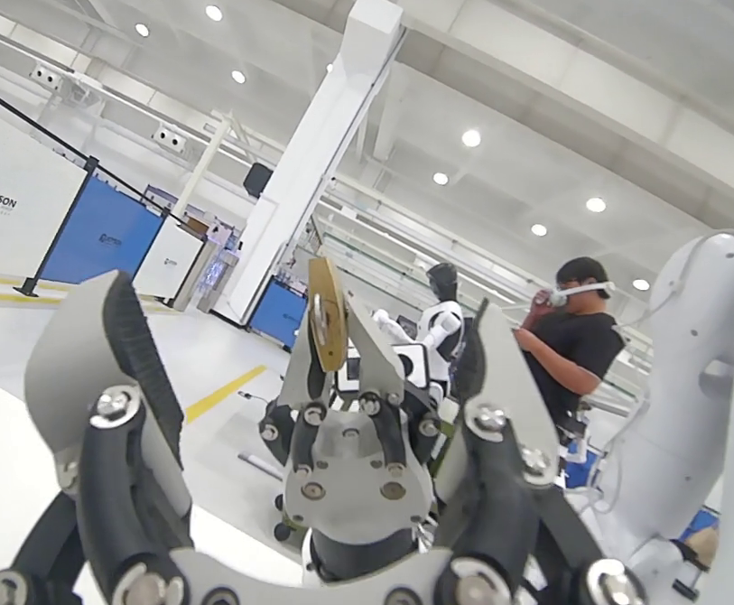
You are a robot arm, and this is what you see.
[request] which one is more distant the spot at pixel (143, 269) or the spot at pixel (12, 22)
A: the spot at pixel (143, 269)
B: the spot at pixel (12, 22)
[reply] B: the spot at pixel (12, 22)
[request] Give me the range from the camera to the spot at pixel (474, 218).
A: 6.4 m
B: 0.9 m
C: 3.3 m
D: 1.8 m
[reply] A: 6.4 m
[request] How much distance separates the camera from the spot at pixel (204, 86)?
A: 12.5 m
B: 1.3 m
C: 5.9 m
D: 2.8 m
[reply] C: 5.9 m
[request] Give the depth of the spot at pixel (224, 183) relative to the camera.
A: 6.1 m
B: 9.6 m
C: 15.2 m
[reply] A: 6.1 m
